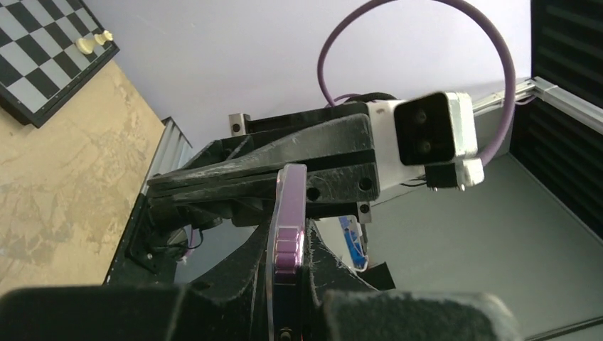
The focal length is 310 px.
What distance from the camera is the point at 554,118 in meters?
2.420

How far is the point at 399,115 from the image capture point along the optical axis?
0.199 m

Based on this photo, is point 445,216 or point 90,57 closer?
point 90,57

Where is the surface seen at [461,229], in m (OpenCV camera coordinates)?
(1.458, 0.533, 2.858)

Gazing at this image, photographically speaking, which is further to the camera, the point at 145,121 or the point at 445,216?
the point at 445,216

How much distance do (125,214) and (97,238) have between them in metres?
0.075

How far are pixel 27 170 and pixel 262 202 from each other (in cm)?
36.0

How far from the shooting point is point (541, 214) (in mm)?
2705

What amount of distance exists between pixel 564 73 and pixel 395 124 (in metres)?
2.759

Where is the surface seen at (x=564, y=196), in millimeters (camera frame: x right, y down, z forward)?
(2291, 206, 2674)

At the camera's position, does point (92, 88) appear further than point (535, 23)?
No

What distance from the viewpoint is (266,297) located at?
7.8 cm

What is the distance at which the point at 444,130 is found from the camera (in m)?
0.175

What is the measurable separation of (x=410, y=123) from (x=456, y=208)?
125.10 inches

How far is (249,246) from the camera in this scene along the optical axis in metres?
0.103

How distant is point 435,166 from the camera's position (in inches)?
7.36

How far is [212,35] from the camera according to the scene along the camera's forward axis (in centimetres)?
65.2

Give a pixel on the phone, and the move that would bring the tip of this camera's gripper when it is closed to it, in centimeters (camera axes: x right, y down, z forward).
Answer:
(288, 241), offset (0.3, -0.3, -5.5)
